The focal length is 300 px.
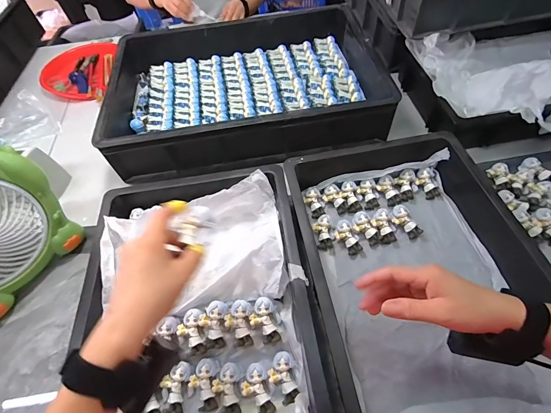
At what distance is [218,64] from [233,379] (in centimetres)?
73.0

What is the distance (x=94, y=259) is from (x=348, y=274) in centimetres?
39.3

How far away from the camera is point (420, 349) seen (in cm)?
40.2

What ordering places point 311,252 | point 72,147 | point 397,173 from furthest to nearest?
point 72,147, point 397,173, point 311,252

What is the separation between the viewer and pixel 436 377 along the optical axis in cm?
38.5

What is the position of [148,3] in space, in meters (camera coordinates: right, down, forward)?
(-0.413, -0.660, 0.993)

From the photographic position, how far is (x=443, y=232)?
505mm

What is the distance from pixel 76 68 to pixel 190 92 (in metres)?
0.441

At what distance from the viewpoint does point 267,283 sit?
16.77 inches

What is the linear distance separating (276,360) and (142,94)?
679 mm

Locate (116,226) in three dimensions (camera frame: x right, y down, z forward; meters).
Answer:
(-0.241, 0.032, 0.450)

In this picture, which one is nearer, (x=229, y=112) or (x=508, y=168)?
(x=508, y=168)

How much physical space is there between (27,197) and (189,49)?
1.780ft

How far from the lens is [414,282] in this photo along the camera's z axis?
30.3 cm

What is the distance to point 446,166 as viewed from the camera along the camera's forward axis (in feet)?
1.721

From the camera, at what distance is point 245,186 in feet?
1.572

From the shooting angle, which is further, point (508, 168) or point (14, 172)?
point (508, 168)

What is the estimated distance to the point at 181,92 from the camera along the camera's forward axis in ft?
2.405

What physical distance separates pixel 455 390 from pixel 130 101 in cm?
83.1

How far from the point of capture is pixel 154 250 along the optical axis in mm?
269

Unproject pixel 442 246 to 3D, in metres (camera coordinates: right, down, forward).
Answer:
(0.279, 0.067, 0.491)

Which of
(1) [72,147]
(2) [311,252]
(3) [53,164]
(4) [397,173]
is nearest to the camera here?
(2) [311,252]

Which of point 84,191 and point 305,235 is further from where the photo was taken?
point 84,191
